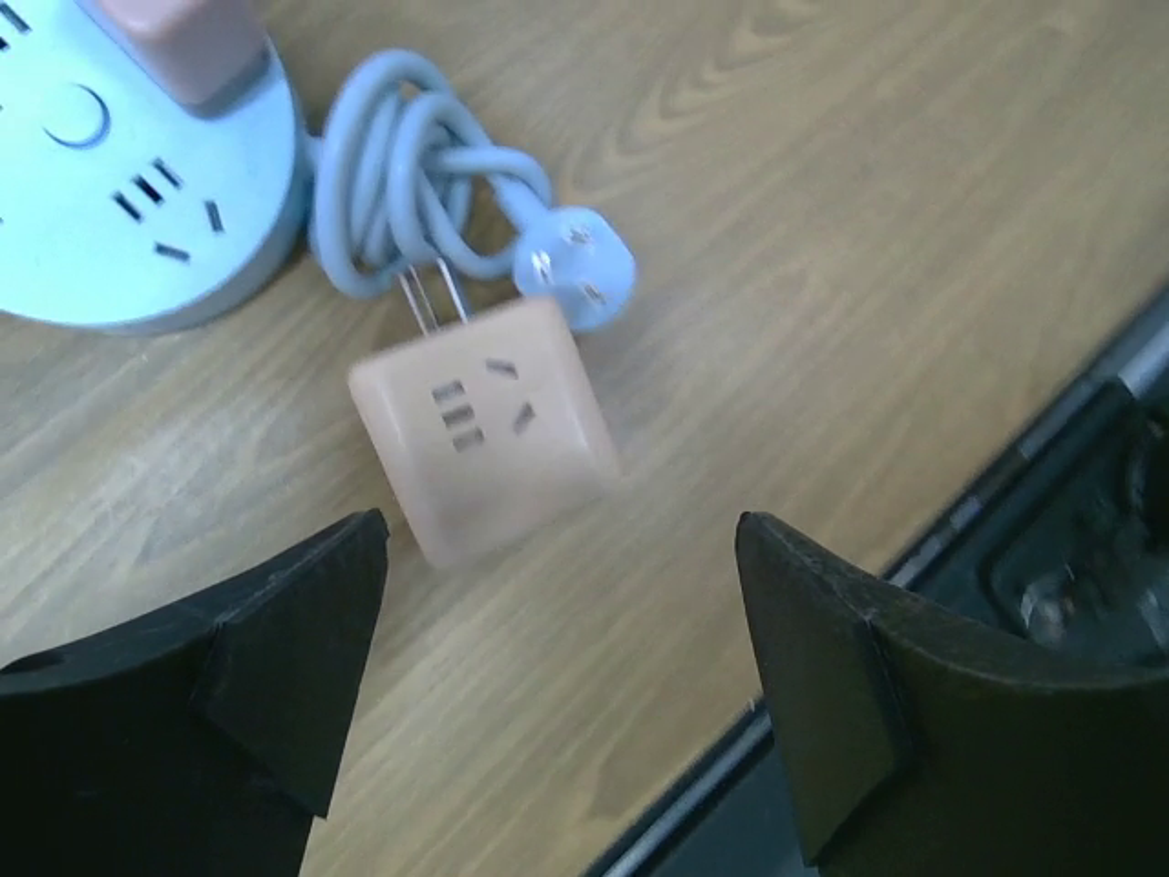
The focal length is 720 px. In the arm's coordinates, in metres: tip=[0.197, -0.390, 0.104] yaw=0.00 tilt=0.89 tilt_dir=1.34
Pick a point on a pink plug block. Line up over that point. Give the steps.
Pink plug block: at (196, 46)
Where the gripper would land: (530, 508)
Error right in the image ≈ -0.072 m
Error up in the image ≈ 0.100 m
Image right, in the arm's axes = (cos(yaw), sin(yaw)) = (cos(0.00), sin(0.00)) = (1.000, 0.000)
Image up, in the arm's axes = (-sin(yaw), cos(yaw)) = (0.000, 1.000)
Move = error right × image right + error up × image up = -0.072 × (1.000, 0.000) + 0.100 × (0.000, 1.000) = (-0.072, 0.100) m
New position = tip + move = (0.197, -0.390) + (-0.072, 0.100) = (0.125, -0.290) m
Length of the move = √((-0.072)² + 0.100²) = 0.123 m
Lined up before the move (within 0.02 m)? 0.123 ≥ 0.02, so no
